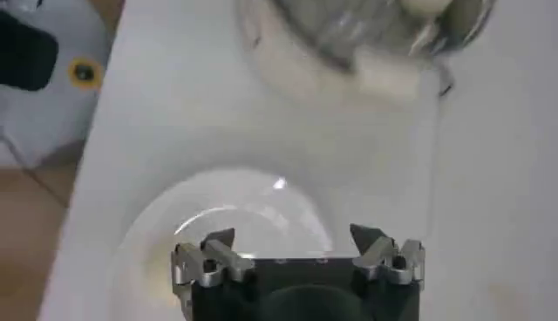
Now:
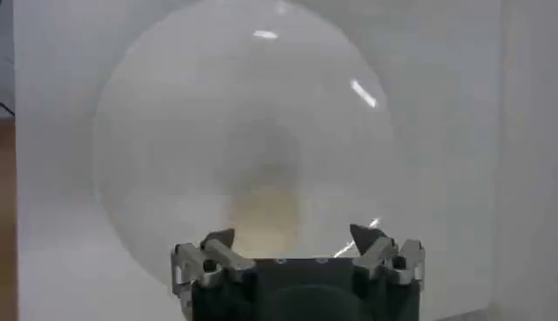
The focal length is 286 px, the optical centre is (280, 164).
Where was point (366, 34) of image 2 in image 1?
[329, 186]
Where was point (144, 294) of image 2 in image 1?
out of view
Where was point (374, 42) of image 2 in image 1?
[334, 192]
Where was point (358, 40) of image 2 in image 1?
[322, 191]
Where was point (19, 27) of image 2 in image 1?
[83, 172]
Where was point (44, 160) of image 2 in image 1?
[74, 267]
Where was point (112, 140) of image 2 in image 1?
[128, 260]
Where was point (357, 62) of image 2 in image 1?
[319, 208]
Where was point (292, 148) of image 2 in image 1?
hidden
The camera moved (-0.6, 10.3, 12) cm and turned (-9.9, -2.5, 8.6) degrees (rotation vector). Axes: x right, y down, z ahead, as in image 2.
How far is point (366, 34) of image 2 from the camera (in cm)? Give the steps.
Match in image 1: (329, 186)
Lens distortion: small
Corrected for the turn = (329, 186) rotated by (9.9, 2.5, -8.6) degrees = (341, 128)
Parallax in y = 128 - 34 = 94 px
Pixels from centre = 128 - 164 = -36 px
Depth = (focal length * move down - pixels from centre * move ahead) / parallax = (286 * 10.3 - (-36) * 12) / 94 = (2945.8 - (-432)) / 94 = 3377.8 / 94 = 35.9 cm
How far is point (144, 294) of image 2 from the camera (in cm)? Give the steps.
Match in image 1: out of view, so can't triangulate
Estimated depth ≈ 28.1 cm
